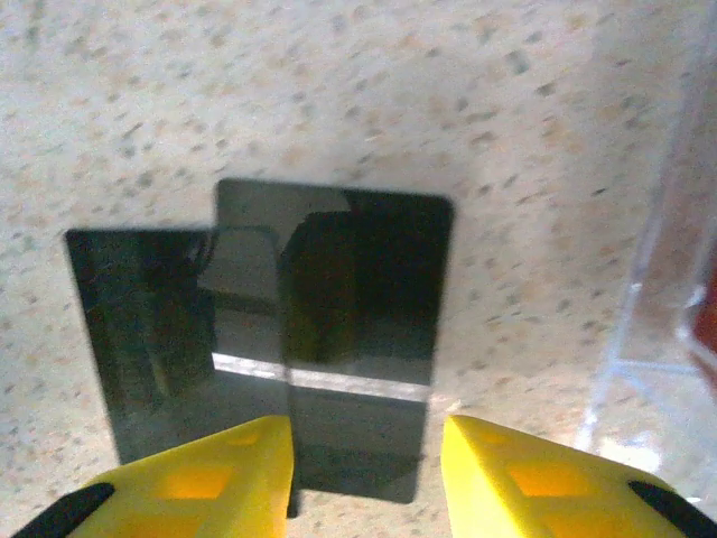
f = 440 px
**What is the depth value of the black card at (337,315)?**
About 4.2 inches

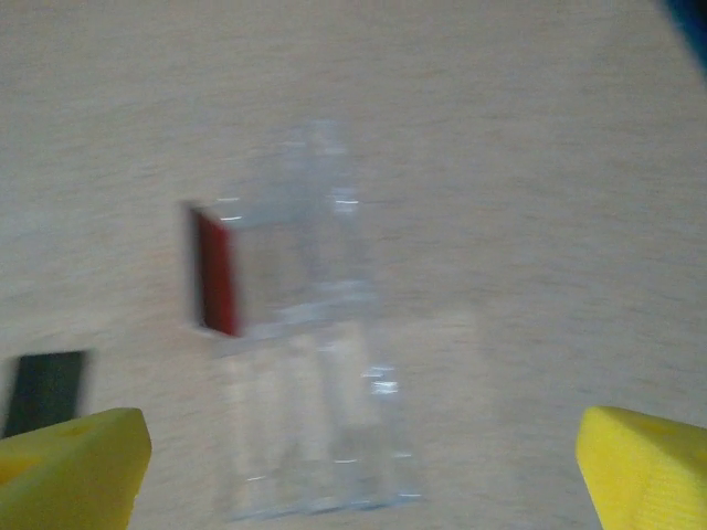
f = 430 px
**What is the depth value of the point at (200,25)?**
About 16.5 inches

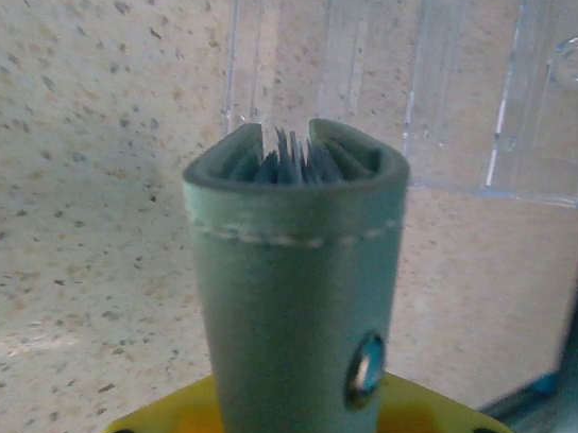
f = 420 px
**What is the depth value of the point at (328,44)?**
About 7.1 inches

